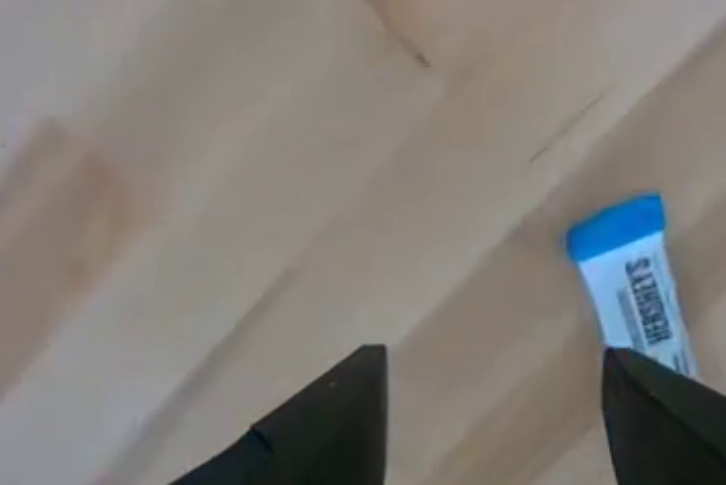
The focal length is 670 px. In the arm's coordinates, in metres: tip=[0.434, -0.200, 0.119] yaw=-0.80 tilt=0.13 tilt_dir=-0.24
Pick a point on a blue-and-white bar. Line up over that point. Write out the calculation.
Blue-and-white bar: at (637, 285)
Going straight down, the gripper lands at: (429, 220)
Offset right in the picture ≈ 0.068 m
Offset up in the picture ≈ -0.022 m
Picture right, in the arm's axes = (cos(yaw), sin(yaw)) = (cos(-0.80), sin(-0.80)) = (0.697, -0.717)
Picture up, in the arm's axes = (-sin(yaw), cos(yaw)) = (0.717, 0.697)
Move = offset right × picture right + offset up × picture up = 0.068 × (0.697, -0.717) + (-0.022) × (0.717, 0.697) = (0.032, -0.064) m
Target = tip + move = (0.434, -0.200) + (0.032, -0.064) = (0.466, -0.264) m
Distance to move = √(0.032² + (-0.064)²) = 0.072 m
Lined up to begin with (within 0.02 m)? 0.072 ≥ 0.02, so no
